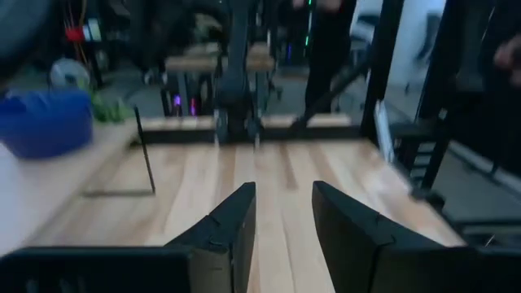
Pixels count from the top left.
Prompt: I need to line up with the blue bowl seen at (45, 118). How far sideways (centimeters)? Count right as positive.
Response: -27.1

Prompt: After a 8.7 cm push forward along its pointing axis, is the end effector still shy of the blue bowl?
Response: yep

